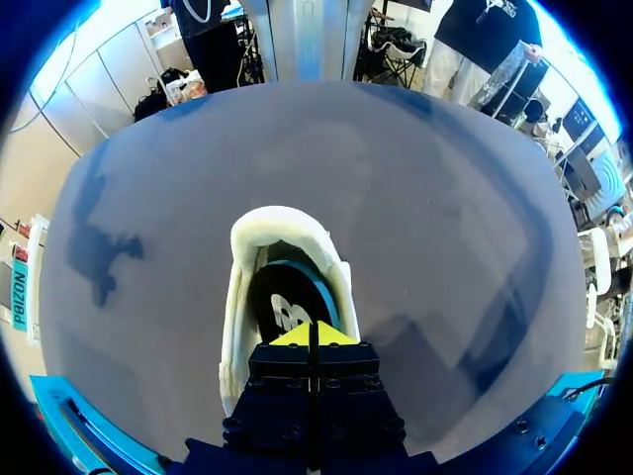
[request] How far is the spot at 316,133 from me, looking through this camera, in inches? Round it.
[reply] 10 inches
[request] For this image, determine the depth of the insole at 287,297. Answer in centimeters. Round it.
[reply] 11 centimeters
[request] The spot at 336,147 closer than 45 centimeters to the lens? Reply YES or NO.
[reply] YES
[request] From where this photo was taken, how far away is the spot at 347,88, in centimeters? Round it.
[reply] 30 centimeters
